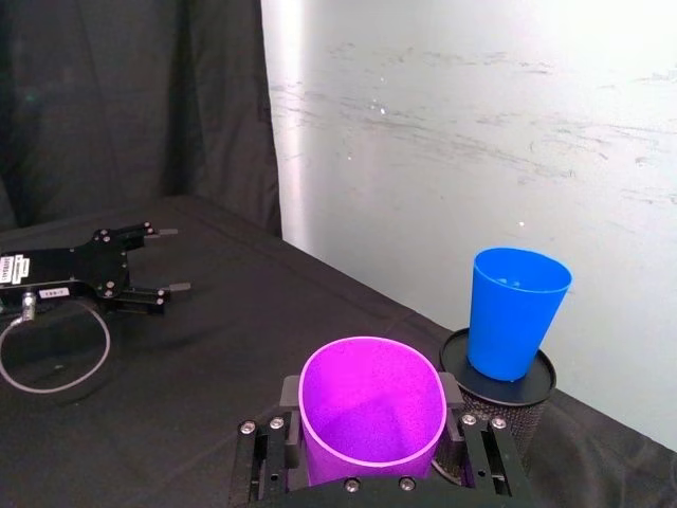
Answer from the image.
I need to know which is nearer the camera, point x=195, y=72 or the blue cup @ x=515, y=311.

The blue cup @ x=515, y=311

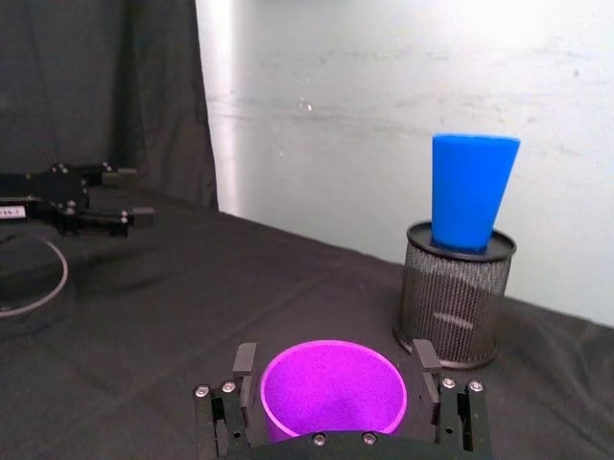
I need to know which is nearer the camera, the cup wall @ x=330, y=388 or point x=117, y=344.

The cup wall @ x=330, y=388

